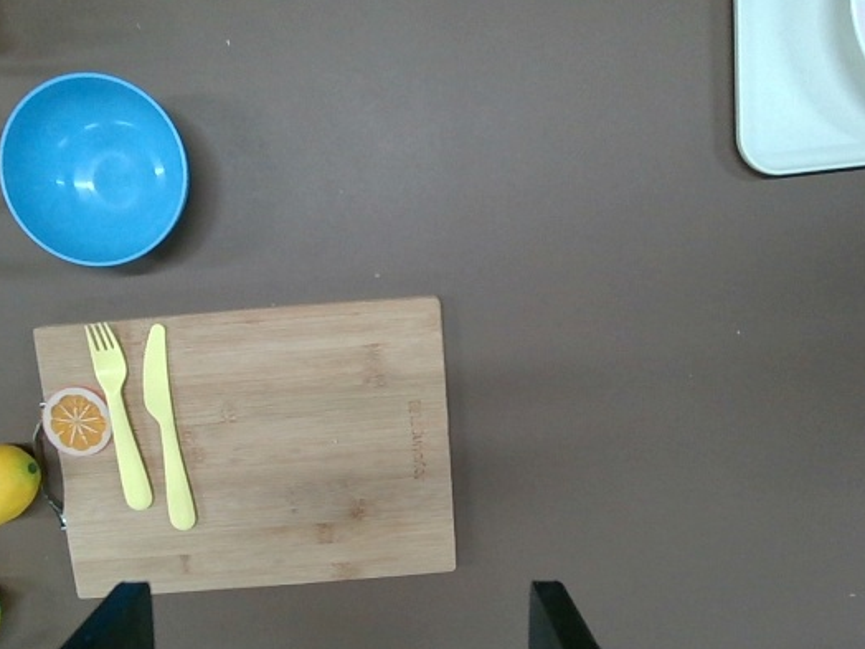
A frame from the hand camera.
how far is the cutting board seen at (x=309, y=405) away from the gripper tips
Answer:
Around 37 cm, I'd say.
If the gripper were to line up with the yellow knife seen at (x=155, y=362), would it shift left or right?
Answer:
Left.
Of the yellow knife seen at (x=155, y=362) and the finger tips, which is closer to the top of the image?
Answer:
The yellow knife seen at (x=155, y=362) is closer to the top edge than the finger tips.
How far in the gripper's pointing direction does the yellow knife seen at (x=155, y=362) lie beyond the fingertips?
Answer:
The yellow knife seen at (x=155, y=362): 36 cm.
